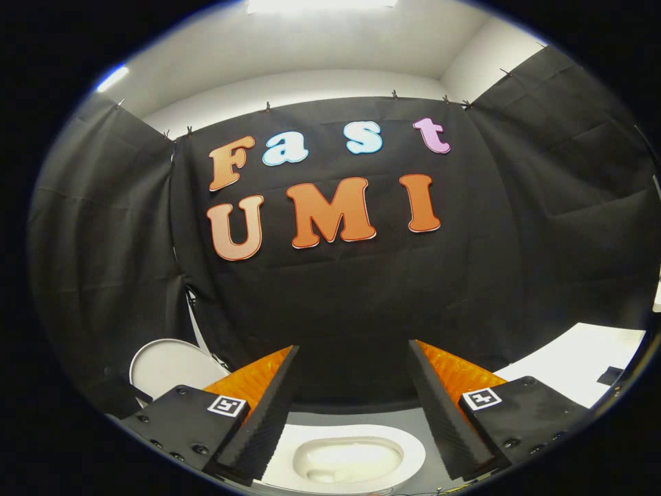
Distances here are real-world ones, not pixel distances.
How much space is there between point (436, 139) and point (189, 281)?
5.619 feet

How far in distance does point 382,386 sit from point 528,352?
3.486 ft

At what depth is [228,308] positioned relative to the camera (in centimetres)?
114.0

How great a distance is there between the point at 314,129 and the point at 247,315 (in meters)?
1.207

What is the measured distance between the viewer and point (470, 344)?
38.42 inches

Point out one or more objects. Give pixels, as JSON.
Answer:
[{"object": "white rounded panel", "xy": [171, 369]}, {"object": "white toilet", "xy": [411, 460]}, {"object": "white tabletop", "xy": [580, 366]}]

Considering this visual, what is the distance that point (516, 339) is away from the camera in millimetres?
942

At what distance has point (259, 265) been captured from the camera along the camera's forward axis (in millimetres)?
1097

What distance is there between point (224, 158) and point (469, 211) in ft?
4.646

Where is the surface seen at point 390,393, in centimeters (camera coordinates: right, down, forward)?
(32.6, 98.5, 103.1)

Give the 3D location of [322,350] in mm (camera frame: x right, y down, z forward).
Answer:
(-53, 613, 1065)

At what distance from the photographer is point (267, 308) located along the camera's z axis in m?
1.096

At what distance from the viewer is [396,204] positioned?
3.427 feet

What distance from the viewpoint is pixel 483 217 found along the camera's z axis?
1.010 metres

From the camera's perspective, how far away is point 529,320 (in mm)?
923
